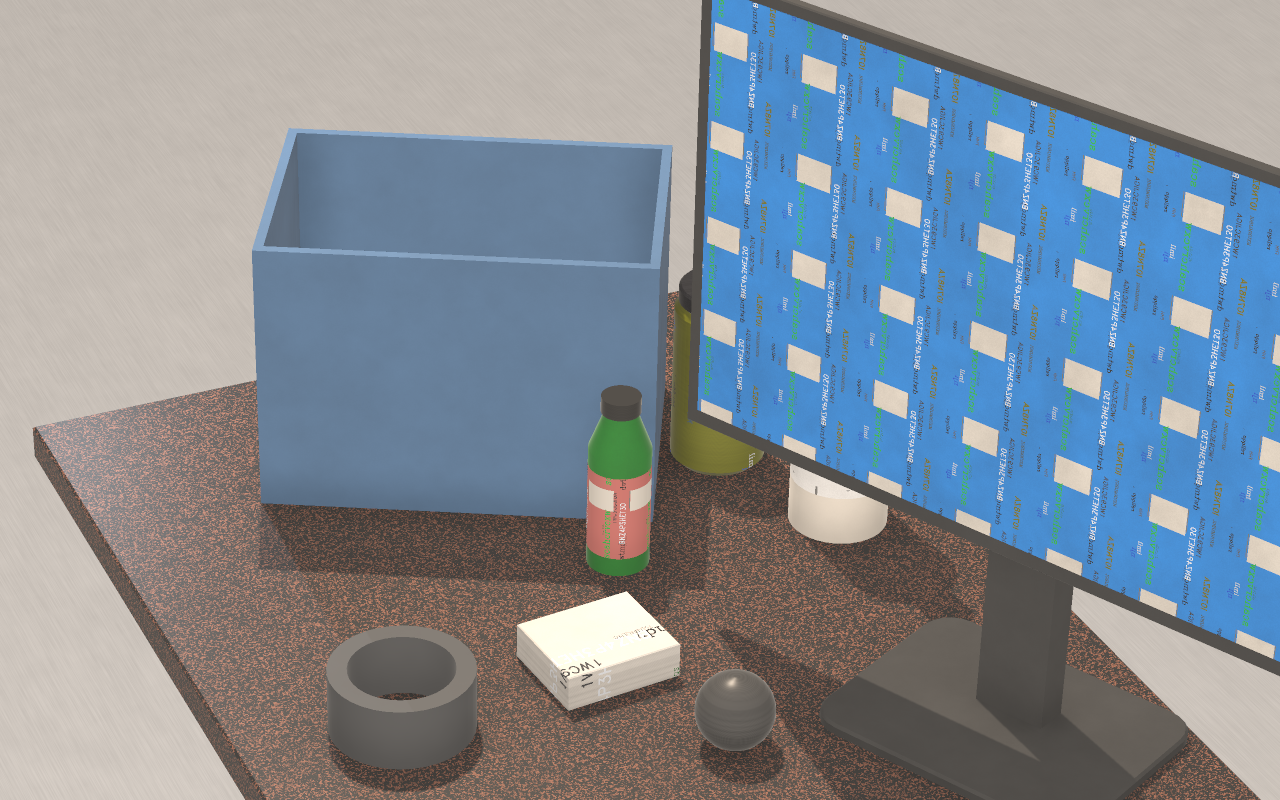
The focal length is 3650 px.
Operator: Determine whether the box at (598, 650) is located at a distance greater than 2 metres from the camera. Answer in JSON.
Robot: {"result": true}
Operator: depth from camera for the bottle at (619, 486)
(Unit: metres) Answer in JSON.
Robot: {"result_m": 2.67}
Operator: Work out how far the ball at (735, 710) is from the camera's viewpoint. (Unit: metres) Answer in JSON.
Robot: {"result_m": 2.50}
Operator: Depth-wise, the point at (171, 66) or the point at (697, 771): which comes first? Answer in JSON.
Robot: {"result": "point at (697, 771)"}
